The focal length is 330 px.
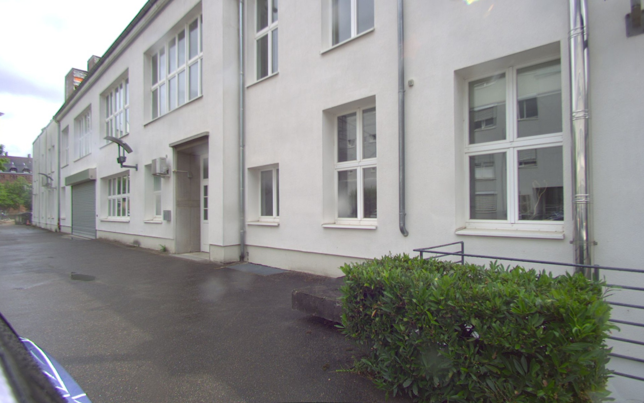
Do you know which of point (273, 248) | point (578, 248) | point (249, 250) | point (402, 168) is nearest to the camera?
point (578, 248)

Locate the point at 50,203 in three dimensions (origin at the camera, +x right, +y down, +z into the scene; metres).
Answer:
(-22.12, 0.27, 27.82)

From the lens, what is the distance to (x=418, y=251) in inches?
215

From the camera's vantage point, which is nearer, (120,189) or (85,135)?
(120,189)

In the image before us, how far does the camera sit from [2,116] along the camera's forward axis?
66.9m

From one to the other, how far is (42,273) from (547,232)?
36.7ft

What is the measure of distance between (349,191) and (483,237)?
10.9 ft

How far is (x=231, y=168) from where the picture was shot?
29.3 ft

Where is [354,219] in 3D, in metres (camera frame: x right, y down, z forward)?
(0.85, 0.41, 7.69)

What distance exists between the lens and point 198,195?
11390 millimetres

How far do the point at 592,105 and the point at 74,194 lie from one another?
26.1 m

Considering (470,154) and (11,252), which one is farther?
(11,252)

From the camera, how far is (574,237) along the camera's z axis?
4.07 metres

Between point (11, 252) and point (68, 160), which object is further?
point (68, 160)

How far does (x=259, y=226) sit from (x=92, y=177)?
46.6 feet

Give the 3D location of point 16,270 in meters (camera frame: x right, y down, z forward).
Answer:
(-8.15, 1.85, 9.09)

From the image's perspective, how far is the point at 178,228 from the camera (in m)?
10.9

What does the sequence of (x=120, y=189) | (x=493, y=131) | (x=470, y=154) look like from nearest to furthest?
(x=470, y=154) < (x=493, y=131) < (x=120, y=189)

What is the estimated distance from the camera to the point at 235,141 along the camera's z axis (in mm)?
9008

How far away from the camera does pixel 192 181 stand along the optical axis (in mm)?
11232

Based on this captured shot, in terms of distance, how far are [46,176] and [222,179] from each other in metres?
29.6

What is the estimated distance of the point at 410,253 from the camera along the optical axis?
5.59 metres

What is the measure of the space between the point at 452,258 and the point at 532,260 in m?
1.10
